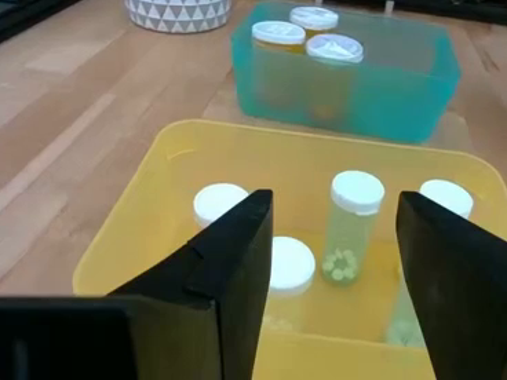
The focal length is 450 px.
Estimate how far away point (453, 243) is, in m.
0.076
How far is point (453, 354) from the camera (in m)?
0.076
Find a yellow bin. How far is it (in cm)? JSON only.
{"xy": [204, 152], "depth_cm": 26.3}
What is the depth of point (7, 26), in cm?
48.0
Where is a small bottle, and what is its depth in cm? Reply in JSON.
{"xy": [357, 187], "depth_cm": 22.7}
